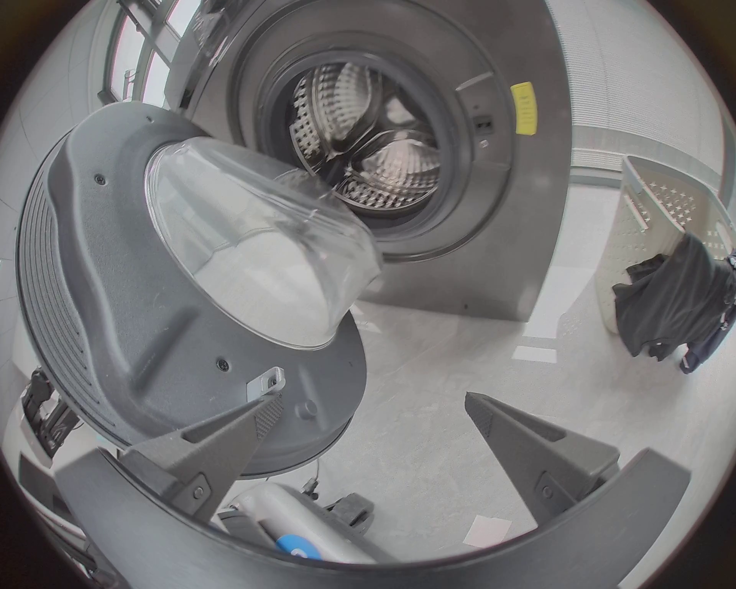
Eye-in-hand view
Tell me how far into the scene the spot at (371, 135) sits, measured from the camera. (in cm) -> roughly 45.9 cm
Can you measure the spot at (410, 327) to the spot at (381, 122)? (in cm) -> roughly 57.8 cm
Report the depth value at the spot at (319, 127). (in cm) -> roughly 48.2 cm
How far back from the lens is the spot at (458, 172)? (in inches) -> roughly 8.4 in
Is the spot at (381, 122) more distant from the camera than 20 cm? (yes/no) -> yes
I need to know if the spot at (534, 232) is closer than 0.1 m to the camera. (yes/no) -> no
